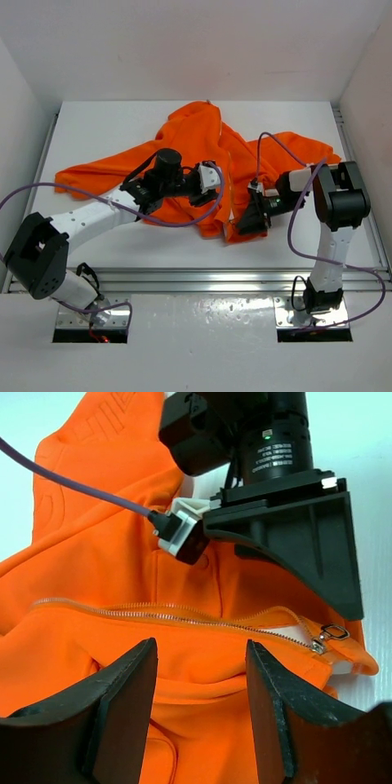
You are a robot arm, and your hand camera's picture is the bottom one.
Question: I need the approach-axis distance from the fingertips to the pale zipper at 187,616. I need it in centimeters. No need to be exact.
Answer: 9 cm from the fingertips.

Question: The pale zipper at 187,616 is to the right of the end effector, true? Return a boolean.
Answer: false

